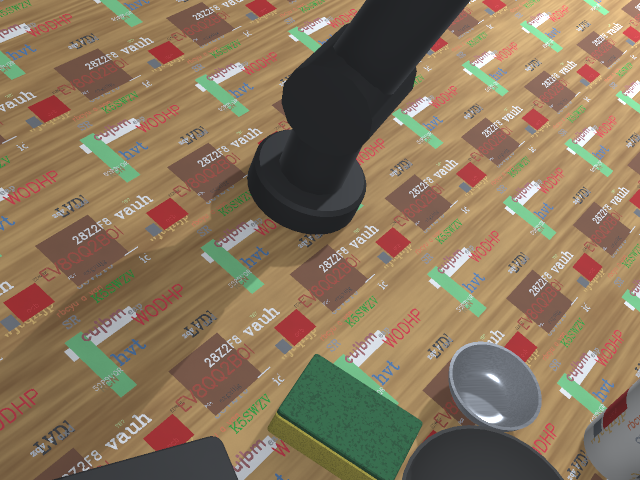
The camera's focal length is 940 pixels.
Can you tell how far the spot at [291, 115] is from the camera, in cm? Around 82.7 cm
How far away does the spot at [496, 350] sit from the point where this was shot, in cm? Around 85.9 cm
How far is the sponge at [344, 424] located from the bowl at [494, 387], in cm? Around 18.1 cm
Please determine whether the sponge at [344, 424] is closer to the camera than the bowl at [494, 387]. Yes
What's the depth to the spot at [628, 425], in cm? Around 79.3 cm
